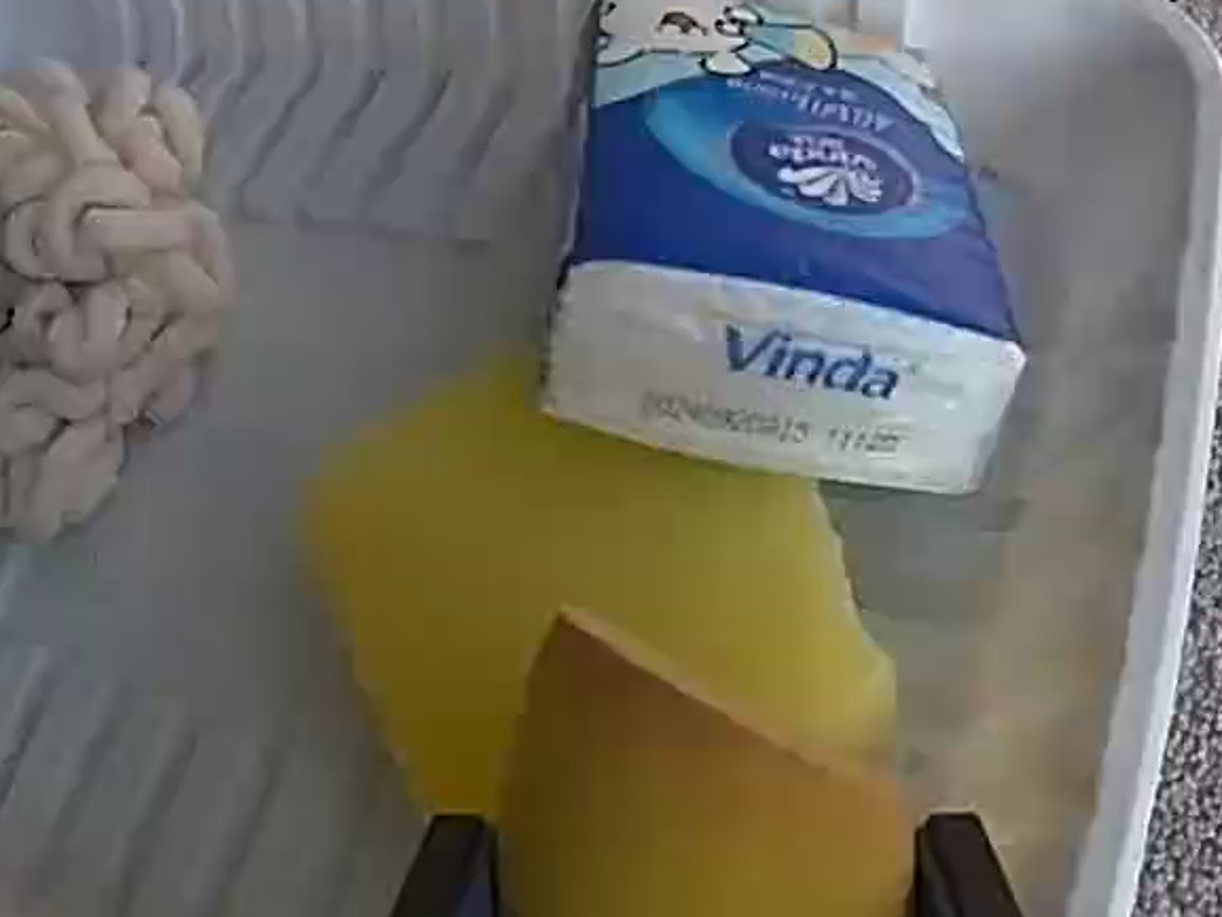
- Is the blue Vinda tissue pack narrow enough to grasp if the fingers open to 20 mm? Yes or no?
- no
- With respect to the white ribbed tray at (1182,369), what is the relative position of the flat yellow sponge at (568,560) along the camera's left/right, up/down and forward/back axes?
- 75 mm left, then 23 mm down, then 1 mm back
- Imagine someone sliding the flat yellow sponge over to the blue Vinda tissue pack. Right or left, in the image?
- right
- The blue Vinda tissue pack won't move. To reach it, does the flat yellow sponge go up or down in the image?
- up
